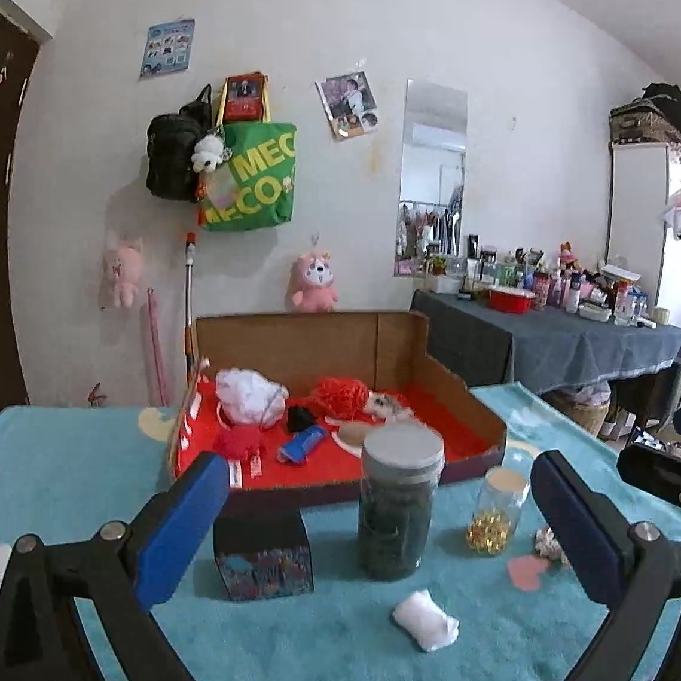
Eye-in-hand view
Q1. With respect to the cardboard box at (x=376, y=347), where is the small jar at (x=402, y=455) in depth from the camera: closer or farther?
A: closer
B: farther
A1. A: closer

Q2. Which way does the small jar have to go in the picture to reach the cardboard box at (x=376, y=347)? Up or down?
A: up
B: down
A2. A: up

Q3. In the image, to move the small jar to the pink plush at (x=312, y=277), is the direction down or up?
A: down
B: up
A3. B: up

Q4. Against the pink plush, is the red knit puff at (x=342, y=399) nearer to or farther from the camera? Select closer or farther.
A: farther
B: closer
A4. B: closer

